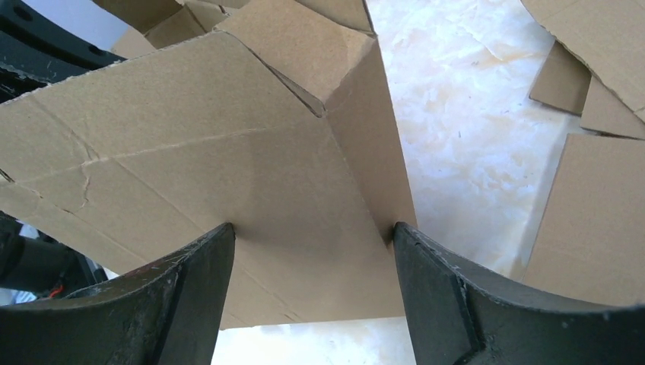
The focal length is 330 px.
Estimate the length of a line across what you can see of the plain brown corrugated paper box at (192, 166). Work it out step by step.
Physical size ≈ 17.9 cm
Endpoints: (8, 179), (401, 153)
Size in pixels = √((401 − 8)² + (179 − 153)²) = 394 px
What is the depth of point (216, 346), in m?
0.31
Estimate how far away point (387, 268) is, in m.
0.16
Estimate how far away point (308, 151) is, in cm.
10.6
